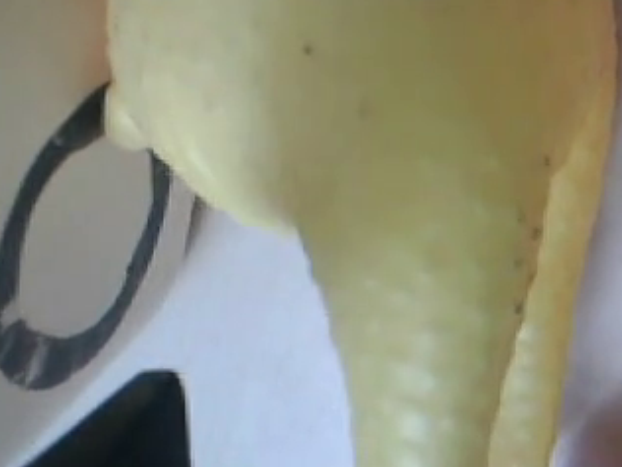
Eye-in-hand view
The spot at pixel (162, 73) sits thirteen centimetres from the camera.
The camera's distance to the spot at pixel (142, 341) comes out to twenty-six centimetres.
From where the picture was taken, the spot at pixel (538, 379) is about seventeen centimetres away.
